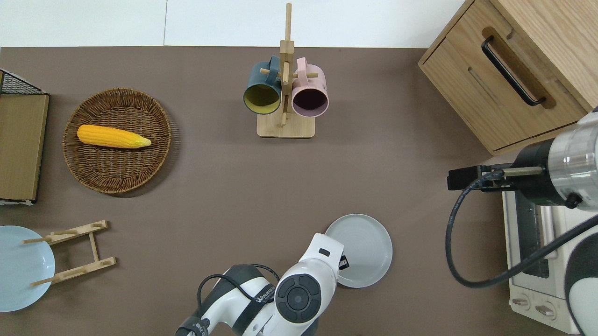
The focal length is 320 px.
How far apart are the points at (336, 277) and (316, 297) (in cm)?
13.9
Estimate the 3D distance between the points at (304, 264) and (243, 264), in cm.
11.8
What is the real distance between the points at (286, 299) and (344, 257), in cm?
28.0
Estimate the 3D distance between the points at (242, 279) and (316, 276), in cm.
13.0
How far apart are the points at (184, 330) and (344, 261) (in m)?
0.38
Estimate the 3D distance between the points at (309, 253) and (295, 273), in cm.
13.1
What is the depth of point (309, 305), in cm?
47.6
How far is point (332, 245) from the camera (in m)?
0.63
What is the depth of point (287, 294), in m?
0.48
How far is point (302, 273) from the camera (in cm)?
49.8
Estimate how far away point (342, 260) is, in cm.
73.3
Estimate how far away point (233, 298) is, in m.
0.53
